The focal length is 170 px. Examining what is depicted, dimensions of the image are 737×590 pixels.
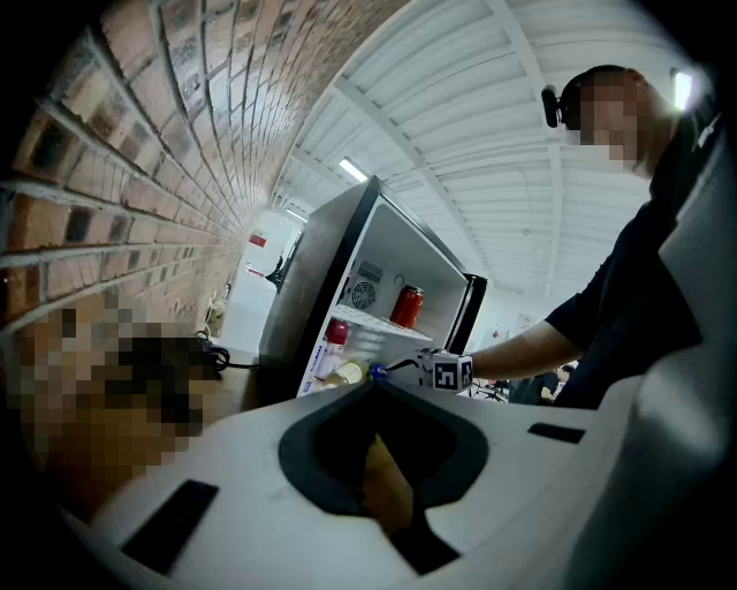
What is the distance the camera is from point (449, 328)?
0.46 m

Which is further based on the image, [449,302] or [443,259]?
[449,302]

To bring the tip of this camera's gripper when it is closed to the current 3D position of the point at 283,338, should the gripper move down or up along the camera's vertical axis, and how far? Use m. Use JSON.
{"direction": "down", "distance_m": 0.028}

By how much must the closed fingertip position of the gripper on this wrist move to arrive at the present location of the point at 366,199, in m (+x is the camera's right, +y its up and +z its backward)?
(-0.013, 0.189, -0.122)

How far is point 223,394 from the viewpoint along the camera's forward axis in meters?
0.28

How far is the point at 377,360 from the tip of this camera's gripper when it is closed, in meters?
0.53

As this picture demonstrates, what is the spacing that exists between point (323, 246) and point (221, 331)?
4.216 feet

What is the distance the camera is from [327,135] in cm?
217.1

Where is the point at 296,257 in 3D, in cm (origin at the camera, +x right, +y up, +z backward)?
(-19.1, 9.4, -42.3)

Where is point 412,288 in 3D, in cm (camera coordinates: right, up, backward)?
(11.1, 1.4, -44.8)

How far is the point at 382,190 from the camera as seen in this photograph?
241 mm

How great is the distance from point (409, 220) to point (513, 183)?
94.13 inches

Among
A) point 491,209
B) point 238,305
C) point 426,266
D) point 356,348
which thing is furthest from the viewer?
point 491,209

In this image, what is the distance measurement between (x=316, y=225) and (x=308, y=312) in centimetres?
24.3

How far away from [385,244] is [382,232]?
0.06m

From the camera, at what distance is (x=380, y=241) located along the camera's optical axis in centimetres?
38.9

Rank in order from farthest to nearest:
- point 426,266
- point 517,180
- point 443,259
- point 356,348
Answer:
point 517,180 > point 356,348 > point 426,266 > point 443,259

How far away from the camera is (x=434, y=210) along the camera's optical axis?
2839mm

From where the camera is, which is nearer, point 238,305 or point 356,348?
point 356,348

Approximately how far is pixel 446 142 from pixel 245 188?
2121 mm

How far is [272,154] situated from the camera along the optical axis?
123.7 centimetres

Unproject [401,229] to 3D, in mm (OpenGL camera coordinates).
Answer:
(58, 120, -311)

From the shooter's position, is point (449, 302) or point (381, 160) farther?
point (381, 160)

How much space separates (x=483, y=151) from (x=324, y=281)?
2333 mm

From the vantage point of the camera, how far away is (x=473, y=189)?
6.544ft

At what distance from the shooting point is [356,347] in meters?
0.54

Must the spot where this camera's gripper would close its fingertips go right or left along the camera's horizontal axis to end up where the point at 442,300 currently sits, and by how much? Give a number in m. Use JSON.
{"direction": "right", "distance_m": 0.211}
